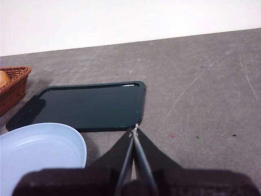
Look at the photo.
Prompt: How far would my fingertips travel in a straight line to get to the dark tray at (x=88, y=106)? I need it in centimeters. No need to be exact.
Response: 27 centimetres.

